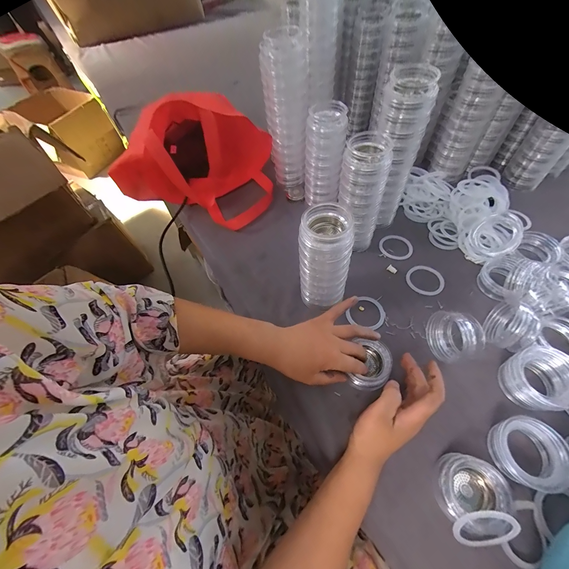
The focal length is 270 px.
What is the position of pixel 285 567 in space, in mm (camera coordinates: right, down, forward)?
(0, 256, 241)

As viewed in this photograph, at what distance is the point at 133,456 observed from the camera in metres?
0.214

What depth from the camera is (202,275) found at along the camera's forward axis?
150.7 cm

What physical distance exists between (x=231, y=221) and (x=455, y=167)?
468 mm

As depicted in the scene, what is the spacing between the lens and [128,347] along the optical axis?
0.983 feet

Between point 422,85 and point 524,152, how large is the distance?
0.336 meters

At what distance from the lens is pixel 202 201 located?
0.622m

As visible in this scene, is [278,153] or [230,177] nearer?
[278,153]

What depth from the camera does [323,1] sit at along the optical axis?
44.2cm

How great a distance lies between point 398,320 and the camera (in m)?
0.415

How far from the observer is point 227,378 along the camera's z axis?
53.4cm

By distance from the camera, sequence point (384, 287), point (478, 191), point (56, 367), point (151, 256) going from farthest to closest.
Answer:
point (151, 256)
point (478, 191)
point (384, 287)
point (56, 367)

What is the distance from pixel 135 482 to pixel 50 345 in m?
0.129

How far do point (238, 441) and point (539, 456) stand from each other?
1.283 ft

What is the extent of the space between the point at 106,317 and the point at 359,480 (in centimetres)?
30.5

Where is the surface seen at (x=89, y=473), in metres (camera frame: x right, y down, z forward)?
(-0.134, 0.129, 0.183)

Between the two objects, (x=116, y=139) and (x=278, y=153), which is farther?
(x=116, y=139)

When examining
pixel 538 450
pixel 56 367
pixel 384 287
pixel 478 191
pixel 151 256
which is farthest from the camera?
pixel 151 256

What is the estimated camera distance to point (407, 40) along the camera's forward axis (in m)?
0.475

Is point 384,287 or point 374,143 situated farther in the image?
point 384,287

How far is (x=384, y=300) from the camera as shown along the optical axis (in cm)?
43.5

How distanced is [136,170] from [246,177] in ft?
0.766

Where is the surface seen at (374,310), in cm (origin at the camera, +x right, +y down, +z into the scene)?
(14.3, 4.2, 42.4)
